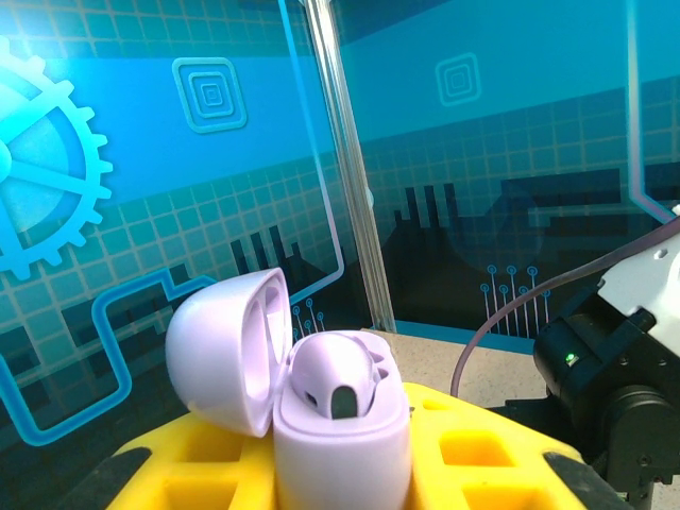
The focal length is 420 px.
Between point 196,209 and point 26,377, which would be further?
point 196,209

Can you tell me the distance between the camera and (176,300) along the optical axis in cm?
63.0

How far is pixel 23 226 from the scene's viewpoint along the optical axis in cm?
49.0

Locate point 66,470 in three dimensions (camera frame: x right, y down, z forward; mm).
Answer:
(-348, 274, 520)

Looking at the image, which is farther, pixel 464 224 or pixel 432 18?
pixel 464 224

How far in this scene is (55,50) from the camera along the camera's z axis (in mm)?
514

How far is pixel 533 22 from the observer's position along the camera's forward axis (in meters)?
0.60

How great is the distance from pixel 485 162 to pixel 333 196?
31.3 centimetres

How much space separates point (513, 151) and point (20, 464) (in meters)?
0.81

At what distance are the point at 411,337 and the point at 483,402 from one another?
0.842 feet

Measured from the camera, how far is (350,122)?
2.817 ft

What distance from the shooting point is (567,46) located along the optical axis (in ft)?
1.92

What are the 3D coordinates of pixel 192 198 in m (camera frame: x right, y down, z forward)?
(-0.231, -0.088, 0.648)

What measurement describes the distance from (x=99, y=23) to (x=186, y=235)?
0.31 m

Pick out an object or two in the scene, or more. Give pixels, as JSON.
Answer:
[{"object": "open purple case", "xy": [342, 426]}]

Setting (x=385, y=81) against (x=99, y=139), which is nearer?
(x=99, y=139)

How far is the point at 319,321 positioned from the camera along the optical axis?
0.85m

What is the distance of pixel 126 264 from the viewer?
57.6cm
